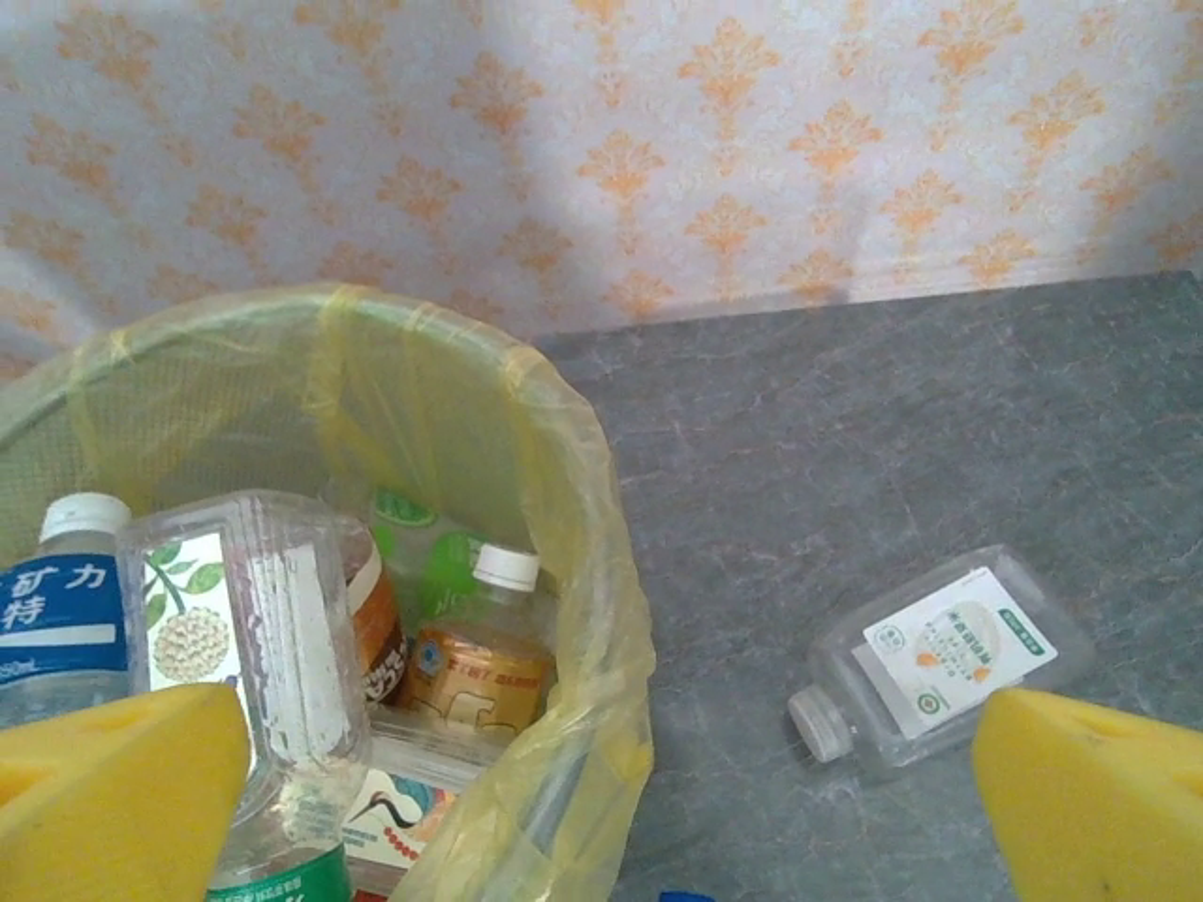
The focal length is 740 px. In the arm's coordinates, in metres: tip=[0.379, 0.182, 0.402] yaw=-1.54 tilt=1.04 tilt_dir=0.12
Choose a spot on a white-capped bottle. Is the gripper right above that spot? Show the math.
White-capped bottle: pixel (61, 600)
Where the gripper would land: (714, 877)
Error right in the picture ~ -0.204 m
Error up in the picture ~ 0.068 m
Picture right, in the arm's axes = (cos(yaw), sin(yaw)) = (cos(-1.54), sin(-1.54)) = (0.031, -1.000)
Picture up, in the arm's axes = (-sin(yaw), cos(yaw)) = (1.000, 0.031)
Move = error right * picture right + error up * picture up = -0.204 * (0.031, -1.000) + 0.068 * (1.000, 0.031) = (0.062, 0.206) m
Target = tip + move = (0.379, 0.182) + (0.062, 0.206) = (0.441, 0.388) m
Length of the move = sqrt(0.062**2 + 0.206**2) = 0.215 m
Lined up (within 0.02 m)? 0.215 >= 0.02, so no
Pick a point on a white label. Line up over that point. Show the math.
White label: pixel (963, 643)
Where the gripper would land: (714, 877)
Error right in the picture ~ 0.149 m
Error up in the picture ~ 0.109 m
Picture right, in the arm's axes = (cos(yaw), sin(yaw)) = (cos(-1.54), sin(-1.54)) = (0.031, -1.000)
Picture up, in the arm's axes = (-sin(yaw), cos(yaw)) = (1.000, 0.031)
Move = error right * picture right + error up * picture up = 0.149 * (0.031, -1.000) + 0.109 * (1.000, 0.031) = (0.114, -0.146) m
Target = tip + move = (0.379, 0.182) + (0.114, -0.146) = (0.493, 0.036) m
Length of the move = sqrt(0.114**2 + (-0.146)**2) = 0.185 m
Lined up already (within 0.02 m)? 0.185 >= 0.02, so no
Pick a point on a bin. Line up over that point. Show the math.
Bin: pixel (286, 389)
Where the gripper would land: (714, 877)
Error right in the picture ~ -0.164 m
Error up in the picture ~ 0.173 m
Picture right, in the arm's axes = (cos(yaw), sin(yaw)) = (cos(-1.54), sin(-1.54)) = (0.031, -1.000)
Picture up, in the arm's axes = (-sin(yaw), cos(yaw)) = (1.000, 0.031)
Move = error right * picture right + error up * picture up = -0.164 * (0.031, -1.000) + 0.173 * (1.000, 0.031) = (0.168, 0.169) m
Target = tip + move = (0.379, 0.182) + (0.168, 0.169) = (0.547, 0.351) m
Length of the move = sqrt(0.168**2 + 0.169**2) = 0.238 m
Lined up already (within 0.02 m)? 0.238 >= 0.02, so no
